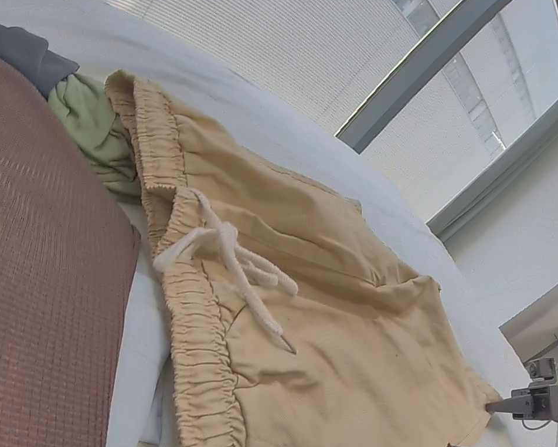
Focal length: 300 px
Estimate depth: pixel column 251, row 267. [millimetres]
196 mm.
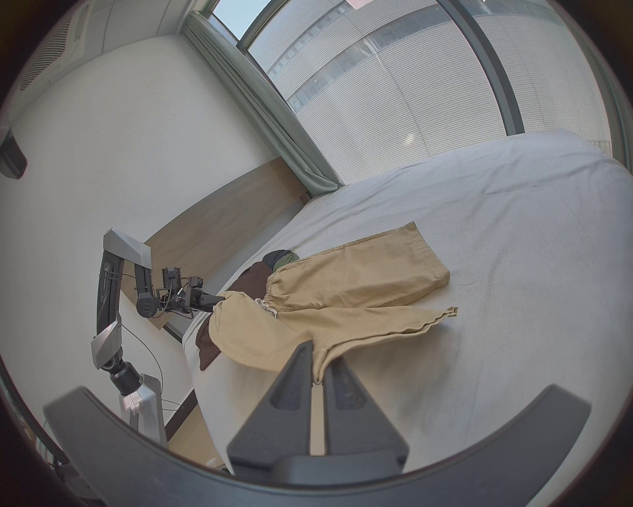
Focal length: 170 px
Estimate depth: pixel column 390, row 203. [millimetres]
602 mm.
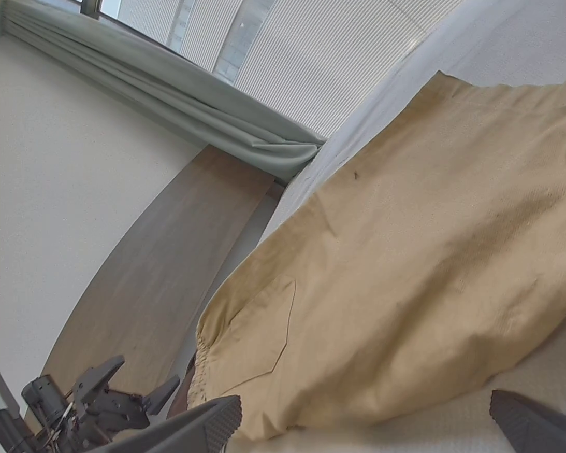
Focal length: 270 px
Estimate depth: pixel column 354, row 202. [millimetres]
258 mm.
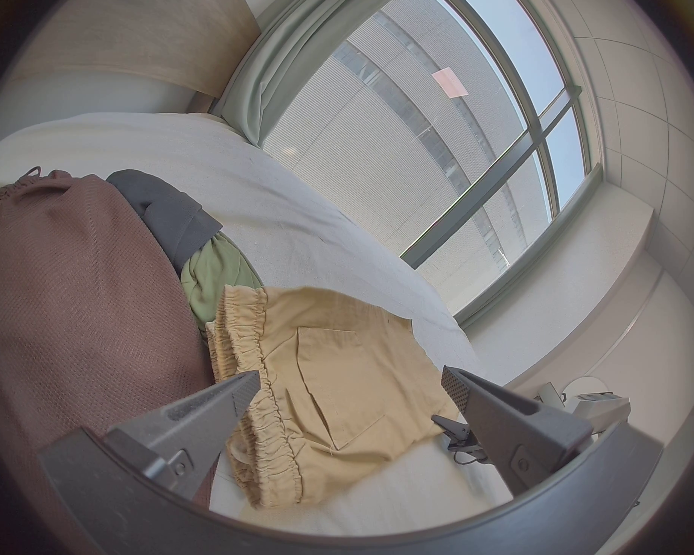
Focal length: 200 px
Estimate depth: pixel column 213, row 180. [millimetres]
311 mm.
